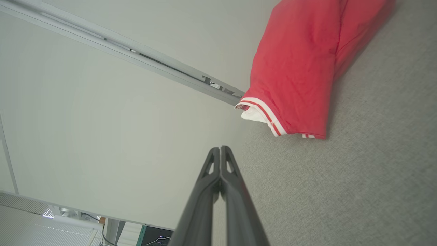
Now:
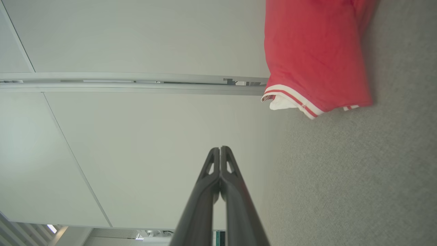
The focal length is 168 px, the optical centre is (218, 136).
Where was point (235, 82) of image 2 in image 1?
[211, 83]
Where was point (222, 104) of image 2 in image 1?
[193, 99]
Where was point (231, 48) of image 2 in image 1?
[219, 51]
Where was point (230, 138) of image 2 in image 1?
[190, 134]
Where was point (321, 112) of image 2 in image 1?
[284, 133]
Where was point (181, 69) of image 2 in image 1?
[163, 49]
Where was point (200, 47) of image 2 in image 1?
[190, 36]
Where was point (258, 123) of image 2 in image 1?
[220, 129]
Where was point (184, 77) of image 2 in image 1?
[163, 58]
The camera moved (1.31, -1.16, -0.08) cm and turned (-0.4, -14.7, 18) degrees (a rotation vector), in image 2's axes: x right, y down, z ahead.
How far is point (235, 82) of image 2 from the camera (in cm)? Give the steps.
In image 1: (211, 83)
Lens distortion: small
With the camera's turn undone = (211, 83) rotated by (0.4, 14.7, -18) degrees = (237, 79)
Shift in y = 79 - 82 = -3 px, too small to triangulate
Depth by eye ≈ 66.2 cm
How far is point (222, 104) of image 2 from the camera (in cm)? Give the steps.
In image 1: (193, 99)
Lens distortion: small
With the camera's turn undone = (193, 99) rotated by (0.4, 14.7, -18) degrees = (225, 101)
Shift in x = 225 - 222 = 3 px, too small to triangulate
Depth by eye ≈ 70.0 cm
